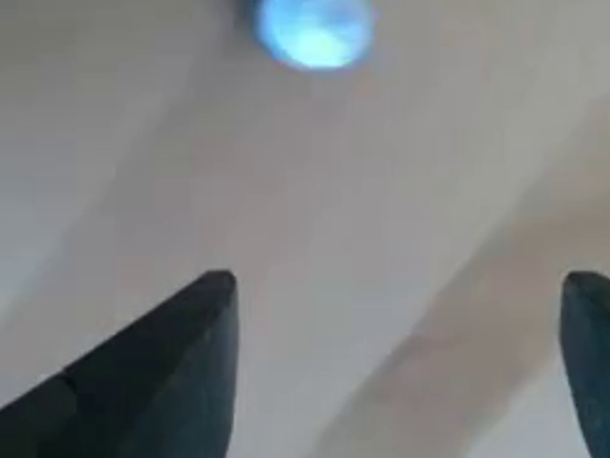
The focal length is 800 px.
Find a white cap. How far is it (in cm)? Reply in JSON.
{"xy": [316, 13], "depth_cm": 16.4}
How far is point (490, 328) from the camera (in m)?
0.23
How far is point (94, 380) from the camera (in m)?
0.07
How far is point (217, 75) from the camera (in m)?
0.18
